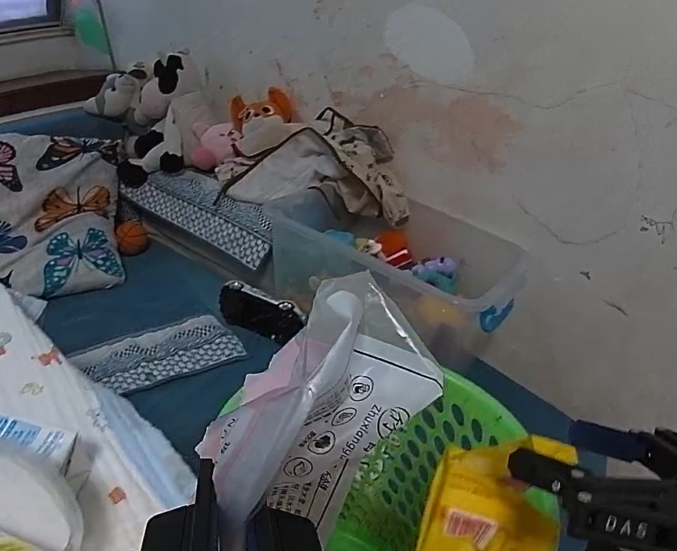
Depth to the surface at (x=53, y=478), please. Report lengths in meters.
0.201 meters.
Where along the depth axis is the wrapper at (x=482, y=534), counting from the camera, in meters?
Estimated at 0.248 meters.
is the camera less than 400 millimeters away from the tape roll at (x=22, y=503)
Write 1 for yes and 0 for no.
1
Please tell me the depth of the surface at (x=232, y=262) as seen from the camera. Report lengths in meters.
1.049 meters from the camera.
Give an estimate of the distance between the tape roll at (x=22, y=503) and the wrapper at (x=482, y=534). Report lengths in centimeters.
The distance is about 26.6 centimeters.
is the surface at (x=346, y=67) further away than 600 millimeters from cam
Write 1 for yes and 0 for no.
1
